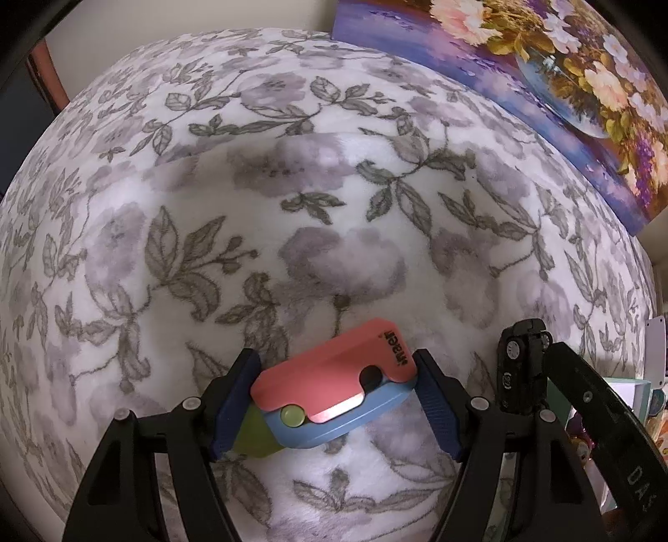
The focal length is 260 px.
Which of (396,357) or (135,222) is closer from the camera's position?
(396,357)

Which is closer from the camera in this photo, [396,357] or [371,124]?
[396,357]

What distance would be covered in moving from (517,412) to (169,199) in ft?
0.81

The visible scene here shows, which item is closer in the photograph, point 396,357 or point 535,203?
point 396,357

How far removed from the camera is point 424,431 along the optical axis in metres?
0.12

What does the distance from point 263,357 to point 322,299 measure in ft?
0.14

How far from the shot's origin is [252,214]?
0.14m

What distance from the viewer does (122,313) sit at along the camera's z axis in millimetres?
117

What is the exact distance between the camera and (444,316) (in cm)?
13.5

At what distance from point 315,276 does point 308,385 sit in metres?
0.06

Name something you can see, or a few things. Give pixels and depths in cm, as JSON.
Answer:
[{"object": "car", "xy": [522, 367], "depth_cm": 10.3}]

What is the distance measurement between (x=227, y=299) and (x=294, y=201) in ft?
0.22

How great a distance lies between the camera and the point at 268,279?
0.433ft

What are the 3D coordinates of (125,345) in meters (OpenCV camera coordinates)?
(-0.123, 0.035, 0.113)

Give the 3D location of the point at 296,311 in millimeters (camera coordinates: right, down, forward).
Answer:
(-18, 13, 129)

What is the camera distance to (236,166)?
0.467ft

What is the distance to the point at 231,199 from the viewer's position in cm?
14.2

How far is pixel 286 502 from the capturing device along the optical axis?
100mm
